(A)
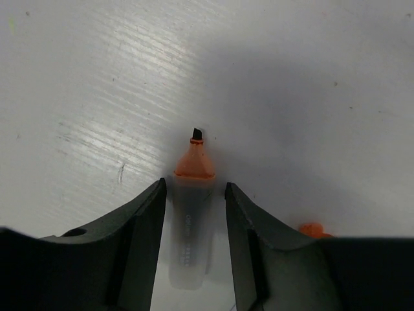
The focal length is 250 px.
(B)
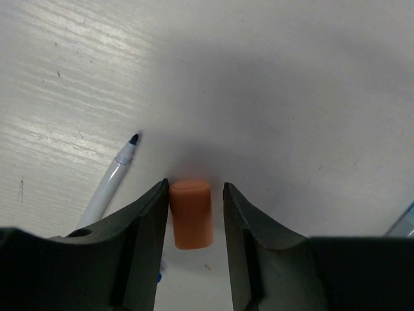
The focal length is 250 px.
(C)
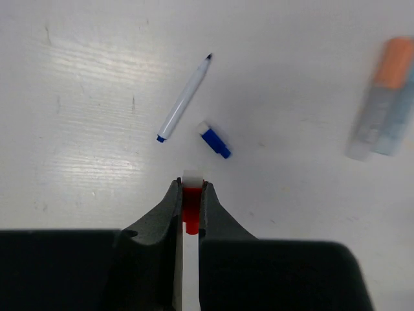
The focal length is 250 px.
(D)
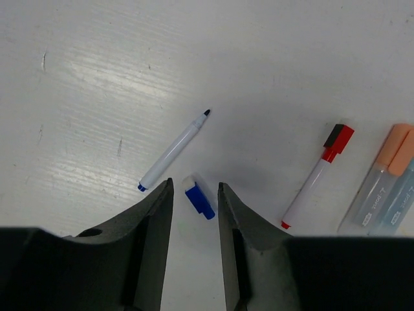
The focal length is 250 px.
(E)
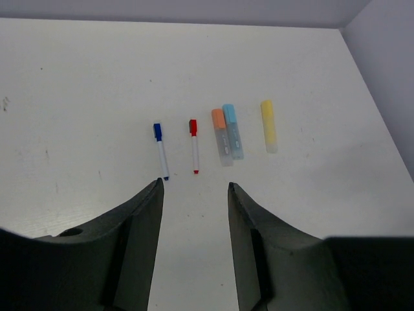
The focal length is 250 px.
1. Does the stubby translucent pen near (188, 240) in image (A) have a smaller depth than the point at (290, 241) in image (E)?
nope
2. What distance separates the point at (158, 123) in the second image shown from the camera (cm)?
approximately 14.0 cm
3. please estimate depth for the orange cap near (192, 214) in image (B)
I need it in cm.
approximately 14.3 cm
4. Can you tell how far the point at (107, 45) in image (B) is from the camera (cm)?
approximately 12.4 cm
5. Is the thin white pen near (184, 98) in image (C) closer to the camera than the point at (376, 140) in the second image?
nope
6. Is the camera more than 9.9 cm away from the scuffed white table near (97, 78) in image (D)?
yep
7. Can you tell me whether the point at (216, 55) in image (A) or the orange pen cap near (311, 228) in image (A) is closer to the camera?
the point at (216, 55) in image (A)
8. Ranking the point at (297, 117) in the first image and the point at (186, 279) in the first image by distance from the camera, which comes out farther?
the point at (186, 279) in the first image
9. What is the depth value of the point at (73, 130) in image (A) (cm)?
approximately 14.4 cm
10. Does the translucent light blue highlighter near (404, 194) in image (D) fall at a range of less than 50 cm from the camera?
yep
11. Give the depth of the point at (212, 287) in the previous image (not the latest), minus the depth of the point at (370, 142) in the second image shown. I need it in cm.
8.8 cm
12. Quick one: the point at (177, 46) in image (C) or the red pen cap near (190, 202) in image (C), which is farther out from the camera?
the point at (177, 46) in image (C)
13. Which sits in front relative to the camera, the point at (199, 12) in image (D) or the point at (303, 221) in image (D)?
the point at (199, 12) in image (D)
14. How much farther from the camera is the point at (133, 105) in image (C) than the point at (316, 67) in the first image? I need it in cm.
9.8 cm
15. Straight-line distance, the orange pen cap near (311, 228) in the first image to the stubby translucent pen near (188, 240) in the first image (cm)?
approximately 7.7 cm
